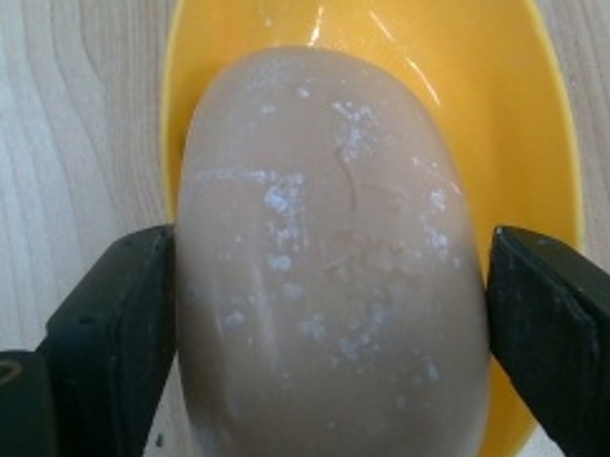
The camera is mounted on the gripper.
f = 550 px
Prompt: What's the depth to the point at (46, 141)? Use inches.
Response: The depth is 6.6 in.

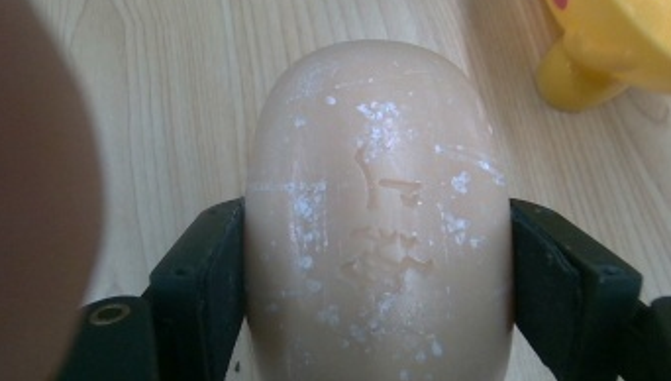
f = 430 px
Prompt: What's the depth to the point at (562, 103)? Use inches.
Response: The depth is 6.7 in.

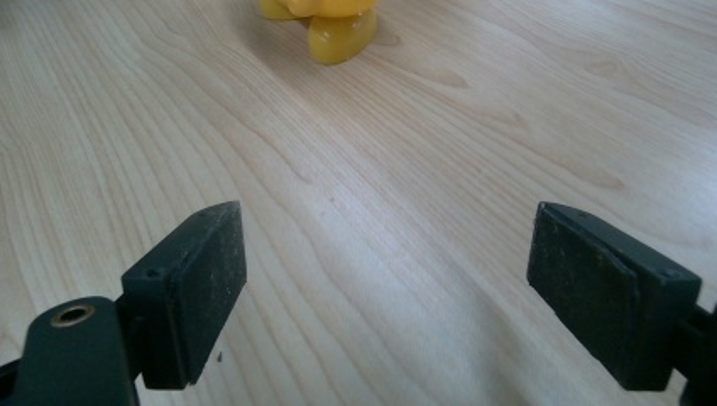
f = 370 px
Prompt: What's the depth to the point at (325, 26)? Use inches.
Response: The depth is 7.6 in.

